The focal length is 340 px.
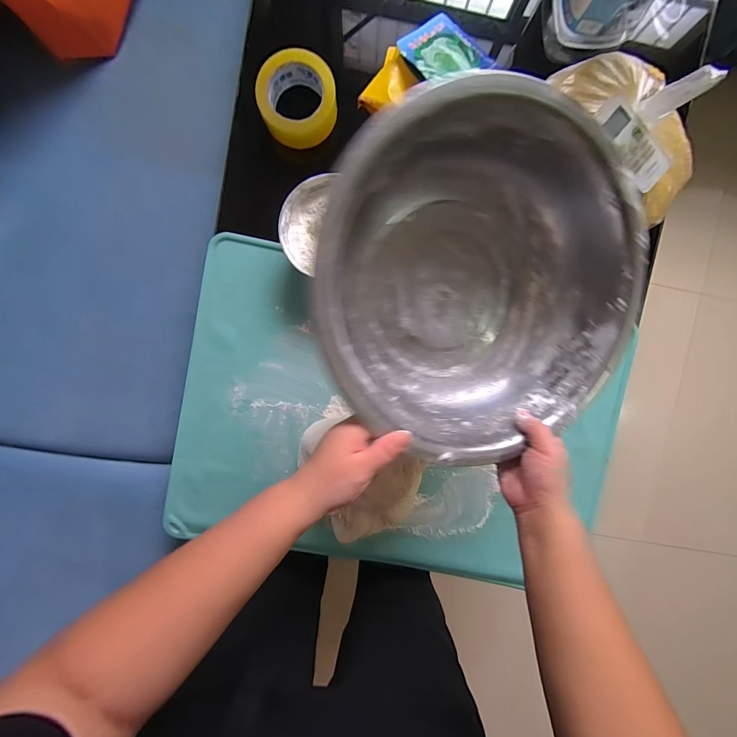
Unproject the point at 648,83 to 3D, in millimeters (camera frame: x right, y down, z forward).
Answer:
(403, -410, 487)

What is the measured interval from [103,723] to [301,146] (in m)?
0.629

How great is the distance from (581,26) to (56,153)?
0.821m

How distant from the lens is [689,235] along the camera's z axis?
1.049 metres

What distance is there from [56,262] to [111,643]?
1.961ft

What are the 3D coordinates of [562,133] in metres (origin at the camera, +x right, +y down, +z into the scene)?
(0.182, -0.220, 0.317)

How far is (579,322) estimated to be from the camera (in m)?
0.401

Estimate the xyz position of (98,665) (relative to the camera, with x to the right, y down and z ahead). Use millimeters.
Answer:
(-181, 199, 227)

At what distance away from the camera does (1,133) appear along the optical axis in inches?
21.31

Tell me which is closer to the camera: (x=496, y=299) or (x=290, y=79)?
(x=496, y=299)

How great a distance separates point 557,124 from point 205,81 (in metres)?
0.573

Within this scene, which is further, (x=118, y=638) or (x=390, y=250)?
(x=390, y=250)

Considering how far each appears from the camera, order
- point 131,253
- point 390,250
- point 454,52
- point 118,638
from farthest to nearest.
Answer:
point 131,253, point 454,52, point 390,250, point 118,638

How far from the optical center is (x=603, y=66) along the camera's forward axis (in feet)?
1.534

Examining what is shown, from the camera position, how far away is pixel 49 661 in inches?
8.84

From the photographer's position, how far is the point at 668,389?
3.856ft

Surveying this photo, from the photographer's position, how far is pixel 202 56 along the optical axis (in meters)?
0.562

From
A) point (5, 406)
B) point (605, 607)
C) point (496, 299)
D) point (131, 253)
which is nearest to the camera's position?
point (605, 607)

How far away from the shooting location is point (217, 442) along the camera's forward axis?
0.547 metres

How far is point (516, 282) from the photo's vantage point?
0.429m

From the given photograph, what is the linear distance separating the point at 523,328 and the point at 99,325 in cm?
69.0

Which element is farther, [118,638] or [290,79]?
[290,79]

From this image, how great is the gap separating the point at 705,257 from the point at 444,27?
3.494ft
